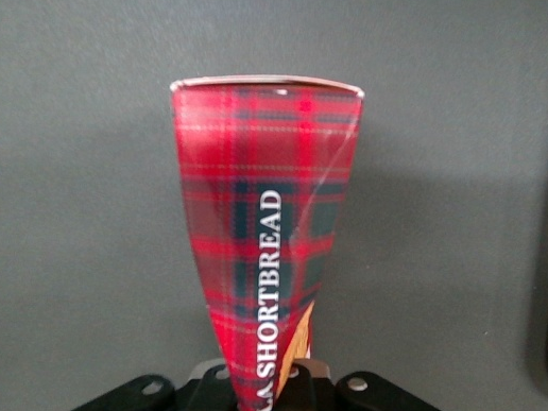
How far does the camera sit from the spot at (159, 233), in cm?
~20.5 centimeters.
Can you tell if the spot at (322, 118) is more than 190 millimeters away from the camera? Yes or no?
No.
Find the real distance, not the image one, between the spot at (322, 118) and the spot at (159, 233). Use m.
~0.137 meters.
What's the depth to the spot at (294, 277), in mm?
~95 millimeters.
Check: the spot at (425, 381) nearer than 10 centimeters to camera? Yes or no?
No.
